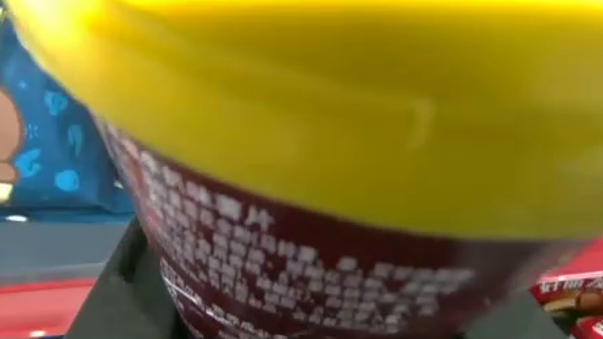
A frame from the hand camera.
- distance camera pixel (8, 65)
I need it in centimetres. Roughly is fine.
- about 28 cm
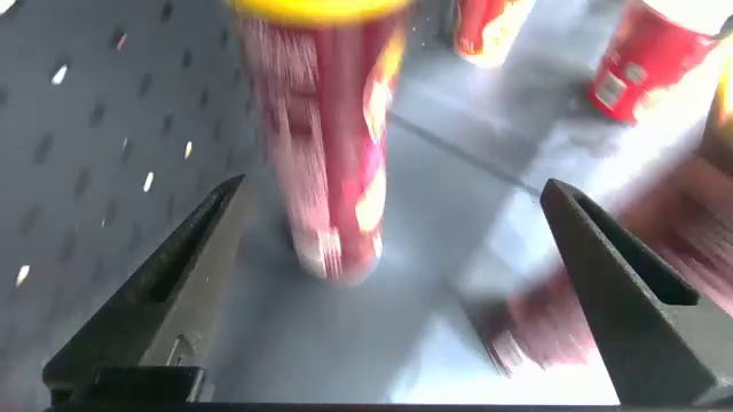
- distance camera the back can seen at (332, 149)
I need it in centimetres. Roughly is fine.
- about 16 cm
